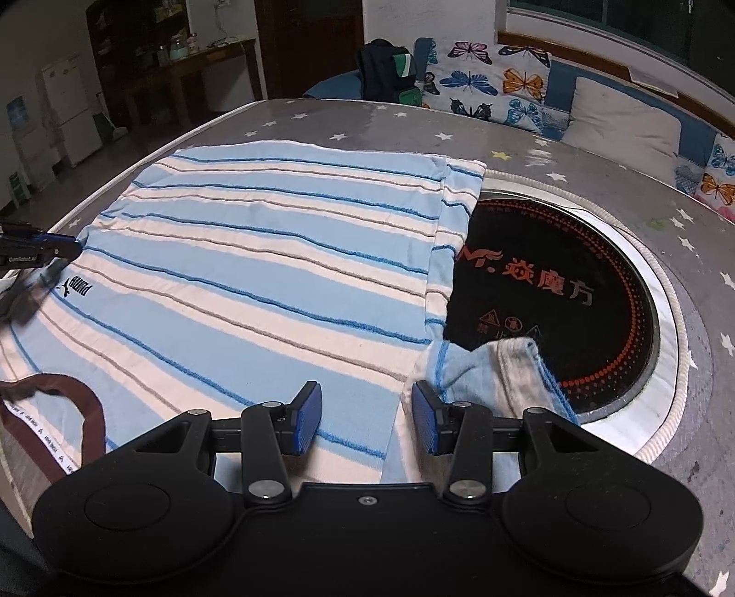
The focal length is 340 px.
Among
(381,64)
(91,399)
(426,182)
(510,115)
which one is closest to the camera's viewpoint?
(91,399)

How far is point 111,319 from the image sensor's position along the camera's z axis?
215 mm

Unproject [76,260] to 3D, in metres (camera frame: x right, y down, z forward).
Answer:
(-0.311, -0.050, 0.267)

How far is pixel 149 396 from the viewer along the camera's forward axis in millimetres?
171

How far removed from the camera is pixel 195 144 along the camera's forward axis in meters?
0.47

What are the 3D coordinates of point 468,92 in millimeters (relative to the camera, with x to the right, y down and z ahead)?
(465, -1007, 1339)

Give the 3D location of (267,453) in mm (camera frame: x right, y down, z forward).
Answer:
(-22, 32, 69)

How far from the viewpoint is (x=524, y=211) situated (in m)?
0.30

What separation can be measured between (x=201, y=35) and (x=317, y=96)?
193.8cm

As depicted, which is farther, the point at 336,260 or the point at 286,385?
the point at 336,260

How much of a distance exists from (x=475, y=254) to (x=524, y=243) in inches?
2.04

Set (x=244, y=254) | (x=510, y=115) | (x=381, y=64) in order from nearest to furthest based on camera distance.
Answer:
(x=244, y=254)
(x=381, y=64)
(x=510, y=115)

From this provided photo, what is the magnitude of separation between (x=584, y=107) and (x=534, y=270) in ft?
5.19

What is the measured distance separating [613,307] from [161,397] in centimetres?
32.0

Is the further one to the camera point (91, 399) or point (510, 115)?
point (510, 115)

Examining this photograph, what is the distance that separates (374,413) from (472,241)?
0.562 feet

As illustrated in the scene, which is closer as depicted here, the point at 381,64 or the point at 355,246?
the point at 355,246

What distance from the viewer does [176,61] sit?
1.48m

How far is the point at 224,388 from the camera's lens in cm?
17.7

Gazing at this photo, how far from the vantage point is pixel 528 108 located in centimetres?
129.3

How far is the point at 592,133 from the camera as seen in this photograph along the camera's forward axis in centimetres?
117.5

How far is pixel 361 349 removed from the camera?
0.635 feet

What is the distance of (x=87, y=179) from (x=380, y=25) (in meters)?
2.92
